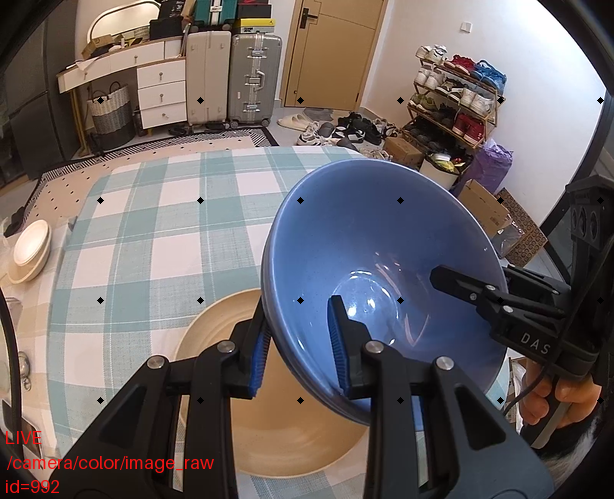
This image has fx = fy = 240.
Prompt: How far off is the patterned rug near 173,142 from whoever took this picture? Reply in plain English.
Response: Estimated at 1.74 m.

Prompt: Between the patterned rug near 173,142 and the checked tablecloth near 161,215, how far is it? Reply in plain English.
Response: About 1.76 m.

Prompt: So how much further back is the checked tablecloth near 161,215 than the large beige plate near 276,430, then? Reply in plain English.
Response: I'd say 0.21 m.

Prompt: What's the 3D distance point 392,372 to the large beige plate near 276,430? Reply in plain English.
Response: Somewhere around 0.24 m.

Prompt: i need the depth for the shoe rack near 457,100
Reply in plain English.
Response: Maybe 1.34 m.

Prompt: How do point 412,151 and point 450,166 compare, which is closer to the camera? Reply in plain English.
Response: Point 450,166 is closer to the camera.

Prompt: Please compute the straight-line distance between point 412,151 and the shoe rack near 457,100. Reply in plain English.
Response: About 0.66 m, straight-line.

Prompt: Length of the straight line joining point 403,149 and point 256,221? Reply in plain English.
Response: Around 1.83 m, point to point.

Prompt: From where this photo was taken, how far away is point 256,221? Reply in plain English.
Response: It's 0.46 m away.

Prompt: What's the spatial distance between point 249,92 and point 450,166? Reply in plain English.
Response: They're about 1.80 m apart.

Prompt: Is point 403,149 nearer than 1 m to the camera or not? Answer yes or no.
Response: no

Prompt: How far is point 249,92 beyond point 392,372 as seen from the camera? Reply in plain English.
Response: About 1.73 m.

